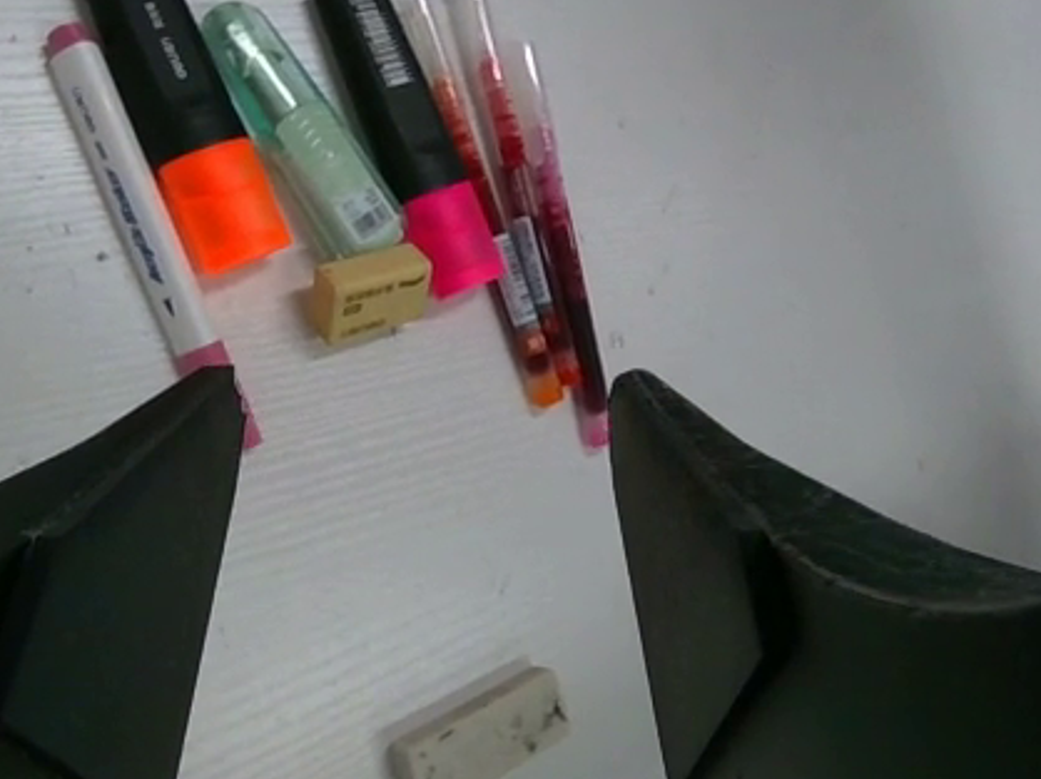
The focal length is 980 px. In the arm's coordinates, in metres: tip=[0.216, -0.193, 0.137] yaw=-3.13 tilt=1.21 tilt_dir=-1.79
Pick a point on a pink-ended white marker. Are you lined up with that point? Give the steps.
Pink-ended white marker: pixel (80, 70)
Going straight down, the gripper lands at: (181, 452)
Offset right in the image ≈ -0.036 m
Offset up in the image ≈ 0.095 m
Image right, in the arm's axes = (cos(yaw), sin(yaw)) = (cos(-3.13), sin(-3.13)) = (-1.000, -0.012)
Image up, in the arm's axes = (-sin(yaw), cos(yaw)) = (0.012, -1.000)
Move = offset right × image right + offset up × image up = -0.036 × (-1.000, -0.012) + 0.095 × (0.012, -1.000) = (0.037, -0.095) m
Target = tip + move = (0.216, -0.193) + (0.037, -0.095) = (0.253, -0.288) m
Length of the move = √(0.037² + (-0.095)²) = 0.102 m
Lined up (within 0.02 m)? 0.102 ≥ 0.02, so no
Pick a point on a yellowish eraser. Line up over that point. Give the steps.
Yellowish eraser: pixel (367, 294)
Going straight down, the gripper lands at: (181, 452)
Offset right in the image ≈ 0.045 m
Offset up in the image ≈ 0.044 m
Image right, in the arm's axes = (cos(yaw), sin(yaw)) = (cos(-3.13), sin(-3.13)) = (-1.000, -0.012)
Image up, in the arm's axes = (-sin(yaw), cos(yaw)) = (0.012, -1.000)
Move = offset right × image right + offset up × image up = 0.045 × (-1.000, -0.012) + 0.044 × (0.012, -1.000) = (-0.044, -0.045) m
Target = tip + move = (0.216, -0.193) + (-0.044, -0.045) = (0.172, -0.238) m
Length of the move = √((-0.044)² + (-0.045)²) = 0.063 m
Lined up to begin with (within 0.02 m)? 0.063 ≥ 0.02, so no
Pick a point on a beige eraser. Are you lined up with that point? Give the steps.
Beige eraser: pixel (511, 723)
Going straight down, the gripper lands at: (181, 452)
Offset right in the image ≈ 0.101 m
Offset up in the image ≈ -0.076 m
Image right, in the arm's axes = (cos(yaw), sin(yaw)) = (cos(-3.13), sin(-3.13)) = (-1.000, -0.012)
Image up, in the arm's axes = (-sin(yaw), cos(yaw)) = (0.012, -1.000)
Move = offset right × image right + offset up × image up = 0.101 × (-1.000, -0.012) + (-0.076) × (0.012, -1.000) = (-0.102, 0.075) m
Target = tip + move = (0.216, -0.193) + (-0.102, 0.075) = (0.114, -0.118) m
Length of the move = √((-0.102)² + 0.075²) = 0.127 m
Lined up (within 0.02 m)? 0.127 ≥ 0.02, so no
